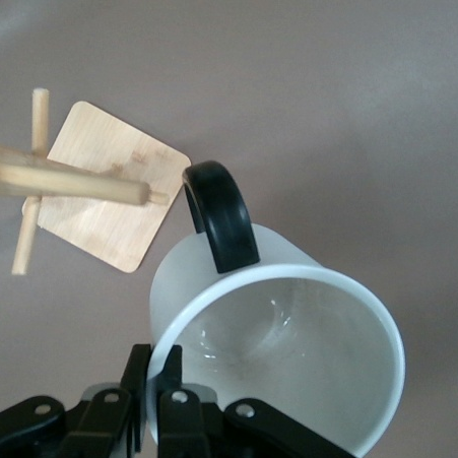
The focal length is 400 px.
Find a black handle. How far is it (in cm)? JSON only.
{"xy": [218, 209], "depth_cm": 13.8}
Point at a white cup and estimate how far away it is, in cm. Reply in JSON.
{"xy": [279, 329], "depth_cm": 22.5}
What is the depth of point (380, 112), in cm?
47.4
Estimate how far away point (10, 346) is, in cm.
51.0
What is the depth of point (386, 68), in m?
0.47
